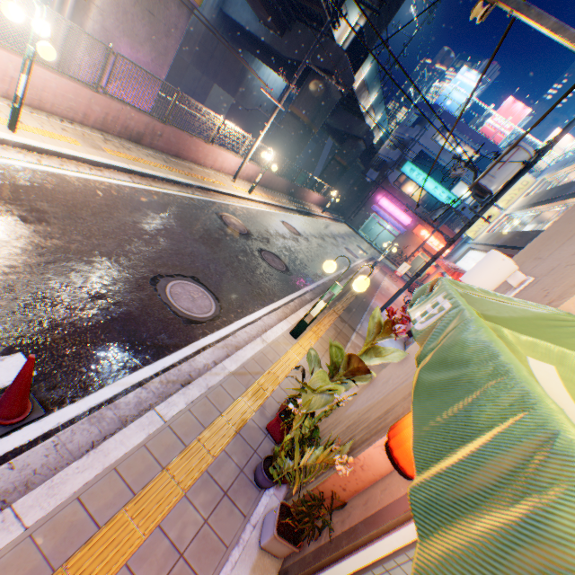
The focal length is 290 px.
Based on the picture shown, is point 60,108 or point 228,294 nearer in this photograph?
point 228,294

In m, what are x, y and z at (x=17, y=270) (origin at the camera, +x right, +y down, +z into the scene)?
(-3.71, -0.23, 3.96)

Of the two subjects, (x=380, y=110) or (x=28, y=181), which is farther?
(x=380, y=110)

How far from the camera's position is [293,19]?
59.5 feet

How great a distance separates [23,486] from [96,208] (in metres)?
5.34

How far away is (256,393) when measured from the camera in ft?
15.3

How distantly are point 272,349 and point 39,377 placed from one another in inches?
144

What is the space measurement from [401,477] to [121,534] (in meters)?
2.46

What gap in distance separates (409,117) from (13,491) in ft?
141

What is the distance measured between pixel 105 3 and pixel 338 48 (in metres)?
14.4

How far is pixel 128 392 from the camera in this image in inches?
143

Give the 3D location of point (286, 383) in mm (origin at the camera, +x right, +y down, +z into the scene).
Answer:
(-25, 1777, 5340)

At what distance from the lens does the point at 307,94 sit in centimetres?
1945

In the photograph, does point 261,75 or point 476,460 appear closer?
point 476,460

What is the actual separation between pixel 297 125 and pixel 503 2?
19.6 metres

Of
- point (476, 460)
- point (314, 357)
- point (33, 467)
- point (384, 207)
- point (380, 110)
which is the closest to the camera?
point (476, 460)

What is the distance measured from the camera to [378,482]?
9.04 feet

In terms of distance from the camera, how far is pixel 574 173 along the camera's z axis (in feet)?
53.3

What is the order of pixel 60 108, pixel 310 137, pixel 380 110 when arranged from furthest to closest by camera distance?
pixel 380 110 > pixel 310 137 > pixel 60 108

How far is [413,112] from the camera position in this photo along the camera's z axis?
113ft

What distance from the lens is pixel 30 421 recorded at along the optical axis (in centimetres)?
281

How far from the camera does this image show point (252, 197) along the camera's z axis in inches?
593

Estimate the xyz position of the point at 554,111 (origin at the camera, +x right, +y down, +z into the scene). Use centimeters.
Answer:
(5962, -3918, 6412)
